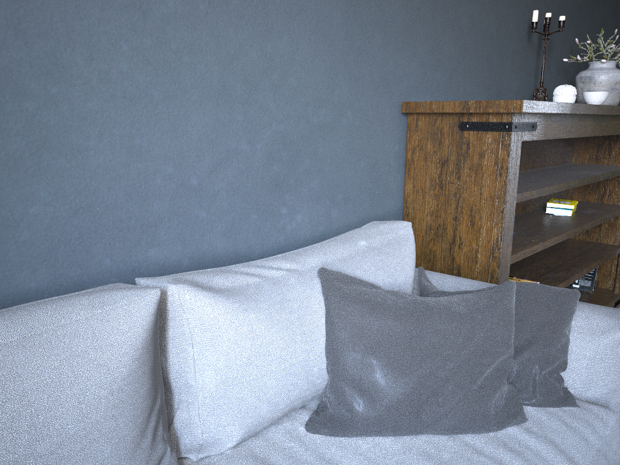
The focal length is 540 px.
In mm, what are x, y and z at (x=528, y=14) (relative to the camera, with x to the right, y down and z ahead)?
(1088, -1125, 2669)

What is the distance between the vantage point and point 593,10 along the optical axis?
331 cm

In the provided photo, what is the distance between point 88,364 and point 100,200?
1.51ft

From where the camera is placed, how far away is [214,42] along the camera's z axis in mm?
1369

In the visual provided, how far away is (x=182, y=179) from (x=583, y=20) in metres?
2.95

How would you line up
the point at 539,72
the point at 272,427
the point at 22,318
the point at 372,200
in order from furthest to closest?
the point at 539,72
the point at 372,200
the point at 272,427
the point at 22,318

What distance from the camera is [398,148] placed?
2035 mm

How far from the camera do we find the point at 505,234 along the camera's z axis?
1847 millimetres

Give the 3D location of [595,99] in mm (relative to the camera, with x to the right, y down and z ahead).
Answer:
(1362, -675, 2562)

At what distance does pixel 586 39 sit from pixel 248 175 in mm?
2799

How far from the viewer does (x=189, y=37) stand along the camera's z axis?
132cm

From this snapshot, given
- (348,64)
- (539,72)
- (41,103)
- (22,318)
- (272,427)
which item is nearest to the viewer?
(22,318)

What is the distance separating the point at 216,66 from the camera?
1386mm

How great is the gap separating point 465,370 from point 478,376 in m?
0.03

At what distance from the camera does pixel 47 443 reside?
0.81 m

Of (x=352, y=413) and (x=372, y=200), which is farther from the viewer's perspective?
(x=372, y=200)

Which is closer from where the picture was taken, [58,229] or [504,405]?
[58,229]

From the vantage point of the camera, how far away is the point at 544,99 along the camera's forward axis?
2585 mm

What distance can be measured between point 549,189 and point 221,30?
1.47 meters

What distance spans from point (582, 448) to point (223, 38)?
1.31 m

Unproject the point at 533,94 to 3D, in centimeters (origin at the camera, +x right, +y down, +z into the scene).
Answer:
(119, -78, 286)

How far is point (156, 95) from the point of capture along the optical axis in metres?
1.28

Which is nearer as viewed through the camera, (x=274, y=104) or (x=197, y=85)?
(x=197, y=85)
